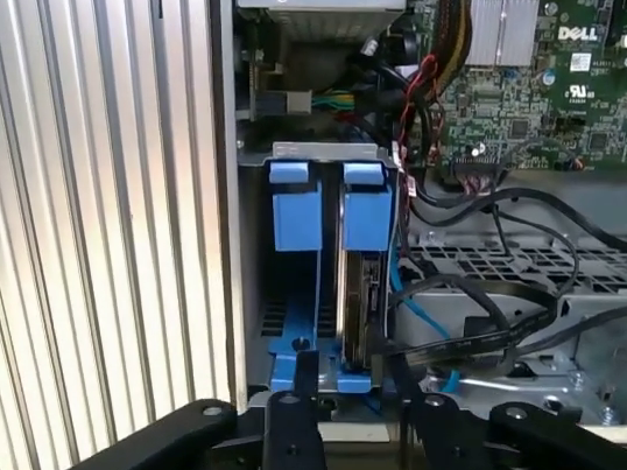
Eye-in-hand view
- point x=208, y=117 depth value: 34.5 centimetres.
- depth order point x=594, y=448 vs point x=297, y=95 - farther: Point x=297, y=95.
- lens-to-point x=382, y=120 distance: 27.6 centimetres.
